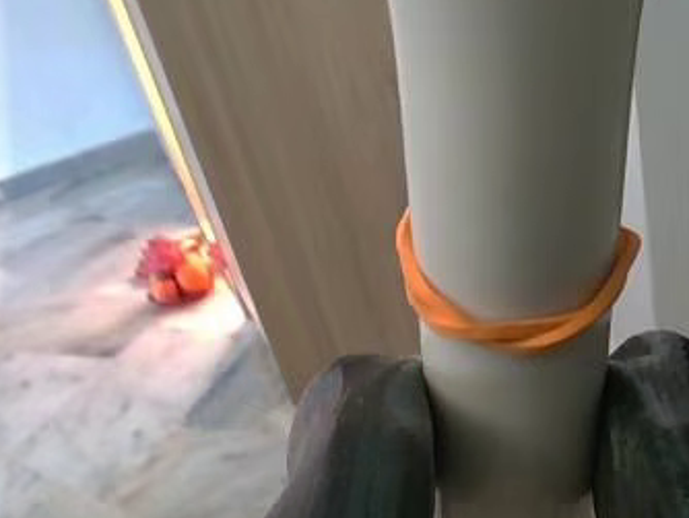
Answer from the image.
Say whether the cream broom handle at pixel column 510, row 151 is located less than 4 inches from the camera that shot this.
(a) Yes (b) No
a
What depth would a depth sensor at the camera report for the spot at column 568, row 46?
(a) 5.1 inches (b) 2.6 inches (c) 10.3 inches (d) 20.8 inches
b
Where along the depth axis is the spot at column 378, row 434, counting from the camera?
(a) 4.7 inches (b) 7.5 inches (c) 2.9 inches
c
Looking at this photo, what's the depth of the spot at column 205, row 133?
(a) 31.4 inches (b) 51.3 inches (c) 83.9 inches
b
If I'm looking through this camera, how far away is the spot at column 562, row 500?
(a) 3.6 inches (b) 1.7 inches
a
